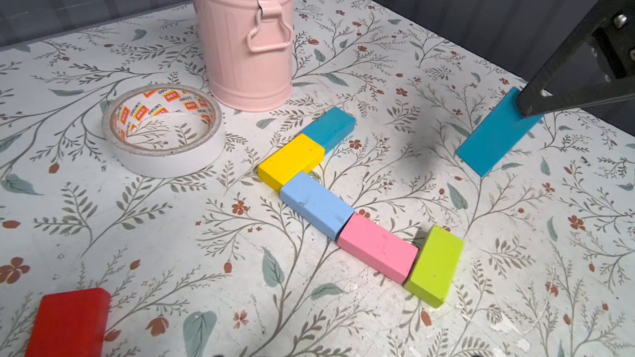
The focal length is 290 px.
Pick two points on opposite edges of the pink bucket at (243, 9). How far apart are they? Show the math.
True span ≈ 8.5 cm
Edges: (199, 32), (293, 35)
Span in pixels = √((293 − 199)² + (35 − 32)²) = 94 px
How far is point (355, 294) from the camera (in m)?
0.220
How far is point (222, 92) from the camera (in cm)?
30.0
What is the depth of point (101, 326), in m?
0.171
